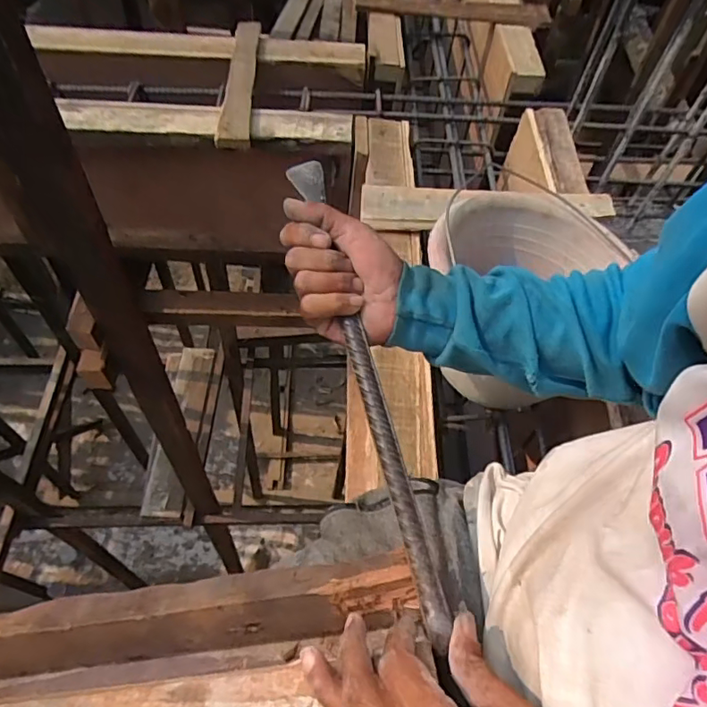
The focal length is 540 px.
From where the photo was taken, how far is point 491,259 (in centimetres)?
70.2

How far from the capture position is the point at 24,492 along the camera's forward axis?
5.972 feet

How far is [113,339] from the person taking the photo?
3.588 ft

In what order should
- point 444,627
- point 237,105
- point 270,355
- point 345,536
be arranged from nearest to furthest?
point 444,627
point 345,536
point 237,105
point 270,355

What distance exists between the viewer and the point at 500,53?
1.096 metres

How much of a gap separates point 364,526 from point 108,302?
2.600 feet

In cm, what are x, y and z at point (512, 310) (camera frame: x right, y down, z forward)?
(11.9, -3.2, 40.4)

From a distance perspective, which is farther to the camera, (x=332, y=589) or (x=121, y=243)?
(x=121, y=243)

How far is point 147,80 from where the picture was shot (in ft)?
3.401

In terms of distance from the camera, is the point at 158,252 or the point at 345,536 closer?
the point at 345,536

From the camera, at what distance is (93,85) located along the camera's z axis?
103.3 cm

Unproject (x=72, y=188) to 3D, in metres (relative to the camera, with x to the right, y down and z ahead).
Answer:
(-0.408, -0.240, 0.775)

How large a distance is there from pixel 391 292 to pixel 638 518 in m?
0.217

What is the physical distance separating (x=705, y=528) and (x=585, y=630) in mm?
112

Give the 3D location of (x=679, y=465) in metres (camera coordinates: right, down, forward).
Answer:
(0.155, 0.053, 0.257)

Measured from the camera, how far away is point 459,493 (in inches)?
19.29

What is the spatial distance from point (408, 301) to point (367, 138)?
585 mm

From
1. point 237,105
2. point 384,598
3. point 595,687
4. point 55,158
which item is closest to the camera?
point 595,687

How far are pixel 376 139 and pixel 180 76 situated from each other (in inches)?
17.00

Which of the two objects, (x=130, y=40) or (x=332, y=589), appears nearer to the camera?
(x=332, y=589)

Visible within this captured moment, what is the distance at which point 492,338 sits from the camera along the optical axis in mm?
413

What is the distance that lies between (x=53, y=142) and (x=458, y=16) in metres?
0.912

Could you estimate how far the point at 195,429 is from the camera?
2196 millimetres
